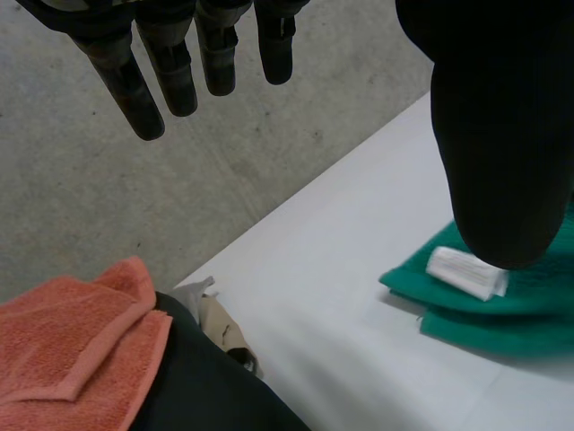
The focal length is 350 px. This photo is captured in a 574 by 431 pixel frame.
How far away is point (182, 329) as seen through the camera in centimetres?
31.6

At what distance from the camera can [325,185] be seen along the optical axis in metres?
0.680

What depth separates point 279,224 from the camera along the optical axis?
62.9 centimetres

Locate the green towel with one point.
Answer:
(511, 319)

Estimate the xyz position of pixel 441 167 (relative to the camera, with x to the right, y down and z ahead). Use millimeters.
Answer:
(204, -68, 466)

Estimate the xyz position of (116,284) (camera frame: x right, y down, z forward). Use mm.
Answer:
(-181, 69, 370)

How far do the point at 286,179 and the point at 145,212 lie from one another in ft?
0.934

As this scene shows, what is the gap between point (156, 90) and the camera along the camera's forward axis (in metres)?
0.611

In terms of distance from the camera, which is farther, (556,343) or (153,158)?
(153,158)

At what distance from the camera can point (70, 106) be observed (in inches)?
21.94

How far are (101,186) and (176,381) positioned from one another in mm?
435

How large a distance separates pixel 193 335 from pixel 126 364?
0.199 feet

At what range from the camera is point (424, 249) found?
320mm

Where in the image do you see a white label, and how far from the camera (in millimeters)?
[466, 272], 259 millimeters

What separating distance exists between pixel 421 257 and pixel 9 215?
1.928 feet

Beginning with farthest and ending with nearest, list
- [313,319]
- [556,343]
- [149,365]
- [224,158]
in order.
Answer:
[224,158] > [313,319] > [149,365] > [556,343]

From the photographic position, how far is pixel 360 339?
0.919 ft

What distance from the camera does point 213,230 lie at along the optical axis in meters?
0.677

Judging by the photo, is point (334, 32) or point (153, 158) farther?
point (334, 32)

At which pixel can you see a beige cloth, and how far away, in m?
[224, 325], 0.340 m
